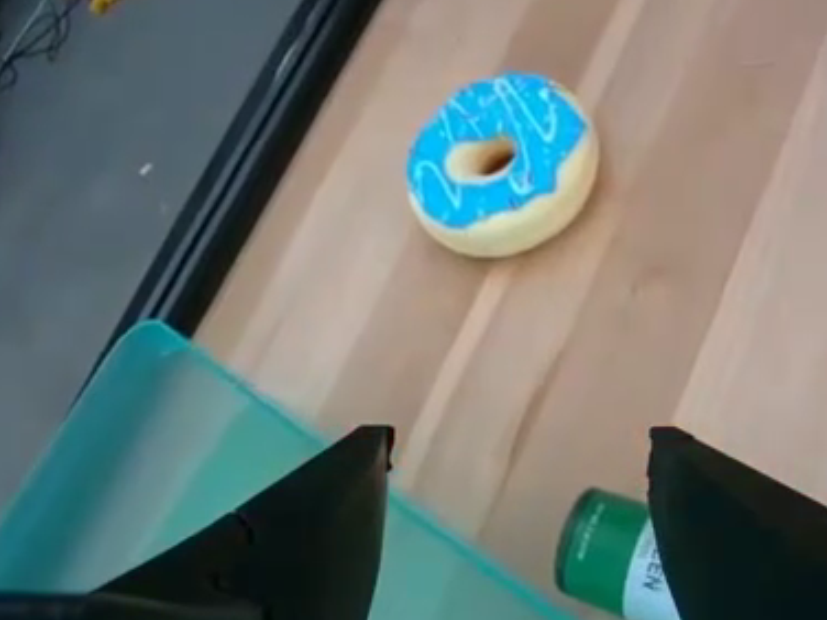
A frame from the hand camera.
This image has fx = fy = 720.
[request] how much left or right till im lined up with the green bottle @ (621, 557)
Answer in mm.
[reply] 39mm to the right
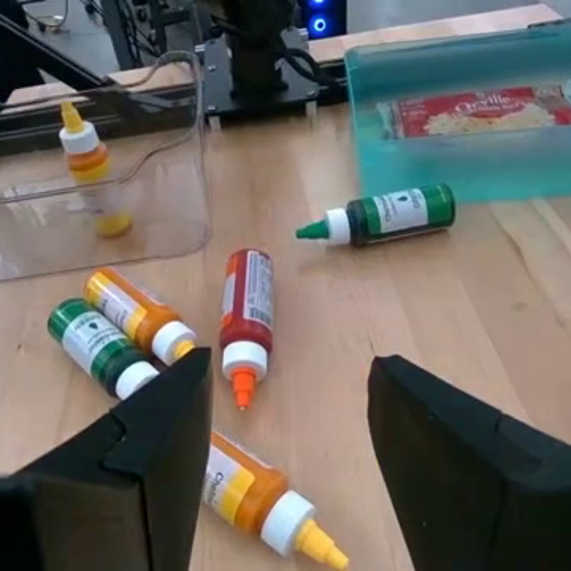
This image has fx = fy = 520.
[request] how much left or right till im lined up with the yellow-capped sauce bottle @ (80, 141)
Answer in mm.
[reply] 150mm to the left
